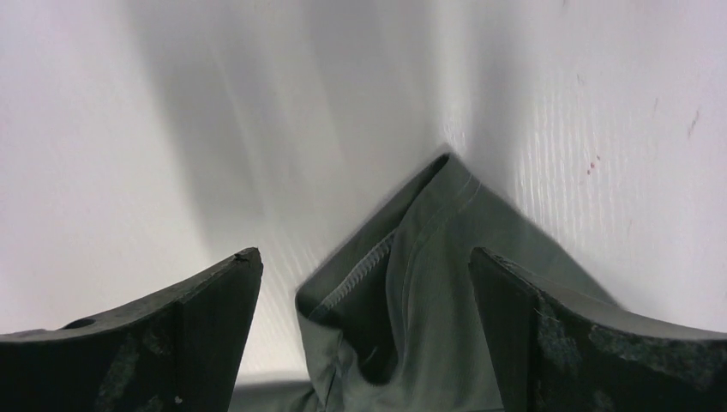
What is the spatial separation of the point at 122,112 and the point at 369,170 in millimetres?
107

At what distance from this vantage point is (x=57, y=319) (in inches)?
7.64

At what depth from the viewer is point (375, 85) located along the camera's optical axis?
14.9cm

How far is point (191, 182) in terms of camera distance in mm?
165

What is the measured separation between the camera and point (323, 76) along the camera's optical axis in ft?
0.486

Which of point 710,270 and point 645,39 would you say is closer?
point 645,39

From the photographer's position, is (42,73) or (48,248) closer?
(42,73)

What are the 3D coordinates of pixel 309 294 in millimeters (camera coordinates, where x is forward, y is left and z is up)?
(184, 28, -42)

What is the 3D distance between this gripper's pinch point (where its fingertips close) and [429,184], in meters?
0.043

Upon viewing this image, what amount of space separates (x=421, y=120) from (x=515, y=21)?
5.0 centimetres

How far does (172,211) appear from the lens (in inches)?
6.70

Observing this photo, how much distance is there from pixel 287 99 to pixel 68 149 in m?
0.101

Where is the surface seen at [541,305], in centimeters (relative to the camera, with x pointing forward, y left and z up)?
(8.8, -4.2, -2.3)

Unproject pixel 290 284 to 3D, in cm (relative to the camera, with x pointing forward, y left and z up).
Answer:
(18.3, 3.8, -3.7)

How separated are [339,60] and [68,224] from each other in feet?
0.490

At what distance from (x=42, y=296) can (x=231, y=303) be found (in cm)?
14.5

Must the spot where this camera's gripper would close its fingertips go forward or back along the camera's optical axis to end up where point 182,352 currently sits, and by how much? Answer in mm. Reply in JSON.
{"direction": "back", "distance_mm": 63}

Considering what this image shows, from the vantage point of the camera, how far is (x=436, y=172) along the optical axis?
0.529 ft

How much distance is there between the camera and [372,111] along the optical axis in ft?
0.500

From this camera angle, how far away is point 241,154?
160 mm

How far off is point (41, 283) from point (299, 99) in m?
0.164

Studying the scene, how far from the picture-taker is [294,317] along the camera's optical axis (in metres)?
0.190

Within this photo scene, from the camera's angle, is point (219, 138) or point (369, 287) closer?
point (219, 138)

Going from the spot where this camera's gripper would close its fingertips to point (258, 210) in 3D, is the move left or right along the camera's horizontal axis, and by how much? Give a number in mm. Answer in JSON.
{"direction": "left", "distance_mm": 49}

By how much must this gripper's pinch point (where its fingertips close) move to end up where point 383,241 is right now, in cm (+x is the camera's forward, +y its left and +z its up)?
(2.3, -0.9, 0.4)
